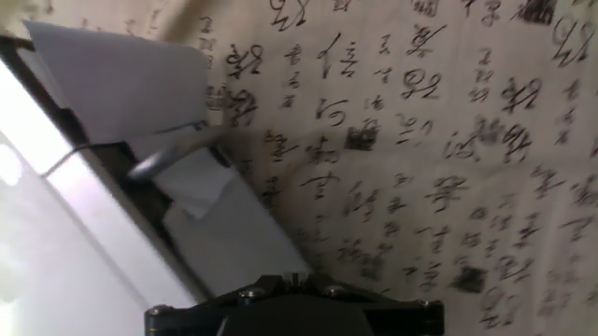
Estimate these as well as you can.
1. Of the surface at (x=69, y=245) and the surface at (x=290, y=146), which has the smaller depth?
surface at (x=69, y=245)
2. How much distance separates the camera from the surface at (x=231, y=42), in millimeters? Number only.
455
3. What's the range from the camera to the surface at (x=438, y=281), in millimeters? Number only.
493
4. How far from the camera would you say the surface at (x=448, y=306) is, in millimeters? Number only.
499
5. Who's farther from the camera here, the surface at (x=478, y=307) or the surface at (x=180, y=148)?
surface at (x=478, y=307)
